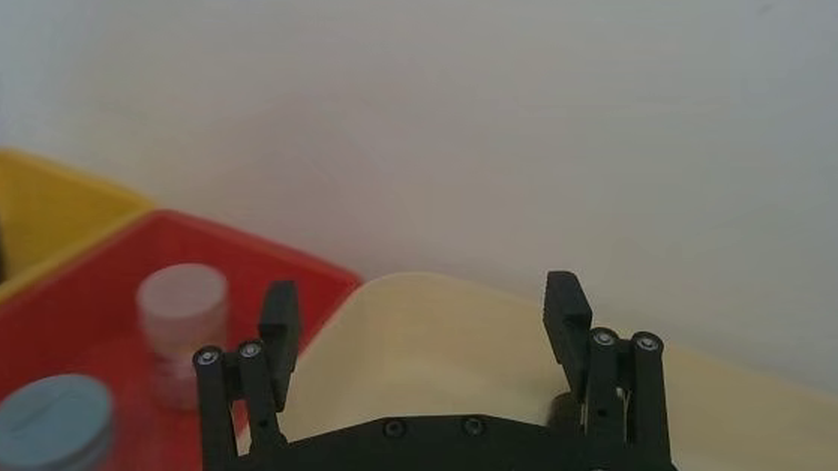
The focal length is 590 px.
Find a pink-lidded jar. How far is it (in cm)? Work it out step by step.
Pixel: (182, 299)
Endpoints: (182, 264), (182, 408)
Apparent size = 408 - 264 = 144 px
Actual size ≈ 9.0 cm
Depth = focal length · actual size / apparent size = 590 · 9.0 / 144 = 36.9 cm
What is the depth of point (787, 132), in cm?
32.8
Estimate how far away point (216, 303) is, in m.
0.347
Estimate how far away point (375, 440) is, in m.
0.108
